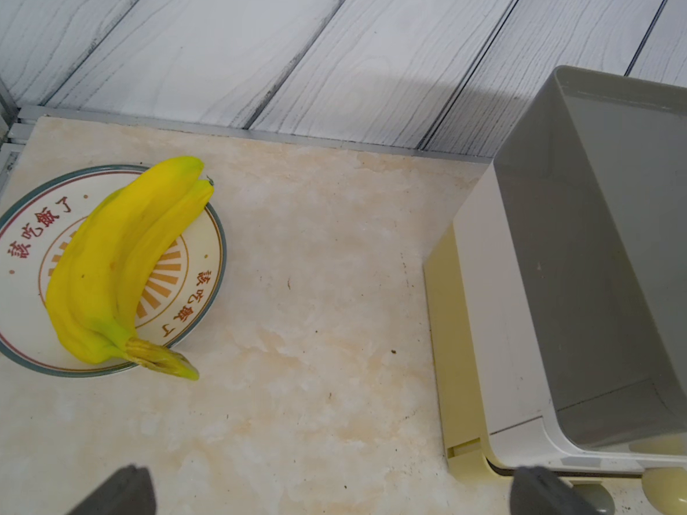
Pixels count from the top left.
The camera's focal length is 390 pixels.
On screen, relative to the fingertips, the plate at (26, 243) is higher.
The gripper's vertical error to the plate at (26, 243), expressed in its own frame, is 5.6 centimetres down.
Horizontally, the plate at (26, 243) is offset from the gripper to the left.
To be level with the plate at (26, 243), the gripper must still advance 24.8 centimetres.
